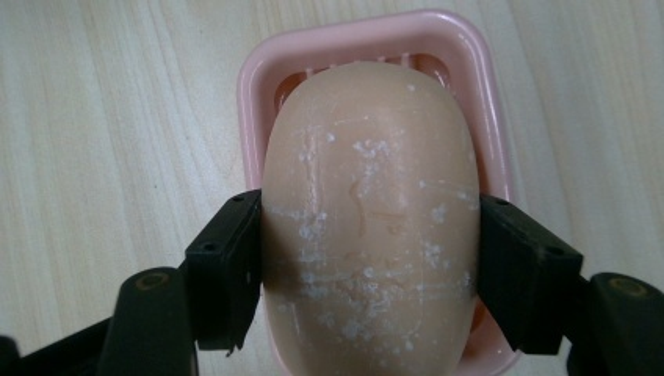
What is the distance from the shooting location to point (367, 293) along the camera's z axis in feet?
0.244

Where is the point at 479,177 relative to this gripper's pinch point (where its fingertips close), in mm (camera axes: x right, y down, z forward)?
(40, -10, 0)

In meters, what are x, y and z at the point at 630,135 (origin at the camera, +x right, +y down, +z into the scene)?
(0.120, -0.021, 0.136)

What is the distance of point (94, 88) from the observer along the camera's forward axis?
15.2cm

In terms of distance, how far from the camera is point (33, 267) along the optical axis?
0.152m

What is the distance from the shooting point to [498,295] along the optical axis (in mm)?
78

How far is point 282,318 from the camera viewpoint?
0.082 meters

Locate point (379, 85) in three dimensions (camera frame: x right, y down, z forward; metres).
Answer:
(0.012, -0.024, 0.081)

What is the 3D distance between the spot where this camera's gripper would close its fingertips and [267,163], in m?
0.038

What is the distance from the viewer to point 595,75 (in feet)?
0.450

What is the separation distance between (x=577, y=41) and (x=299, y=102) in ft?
0.416

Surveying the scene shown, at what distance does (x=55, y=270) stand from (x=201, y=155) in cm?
8.4

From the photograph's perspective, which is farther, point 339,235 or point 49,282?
point 49,282

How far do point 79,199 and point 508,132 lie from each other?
7.40 inches

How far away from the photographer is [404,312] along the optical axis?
74 mm

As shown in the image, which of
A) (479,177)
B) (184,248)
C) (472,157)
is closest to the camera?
(472,157)

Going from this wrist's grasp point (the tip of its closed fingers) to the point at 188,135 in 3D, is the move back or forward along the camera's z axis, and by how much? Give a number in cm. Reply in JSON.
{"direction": "forward", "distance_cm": 3.6}

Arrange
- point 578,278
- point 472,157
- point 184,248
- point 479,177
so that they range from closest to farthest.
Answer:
1. point 578,278
2. point 472,157
3. point 479,177
4. point 184,248

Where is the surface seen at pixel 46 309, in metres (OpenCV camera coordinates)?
(-0.128, 0.054, 0.151)

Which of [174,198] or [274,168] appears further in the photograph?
[174,198]

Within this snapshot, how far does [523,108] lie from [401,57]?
0.061 meters

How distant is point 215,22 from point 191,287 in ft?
0.413

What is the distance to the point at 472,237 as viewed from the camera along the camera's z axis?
0.271 ft

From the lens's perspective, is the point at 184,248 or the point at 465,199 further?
the point at 184,248

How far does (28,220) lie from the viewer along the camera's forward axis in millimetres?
152

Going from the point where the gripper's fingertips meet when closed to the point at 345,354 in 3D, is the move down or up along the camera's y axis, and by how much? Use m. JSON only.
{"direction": "down", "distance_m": 0.031}

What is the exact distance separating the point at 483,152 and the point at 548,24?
7.4 centimetres
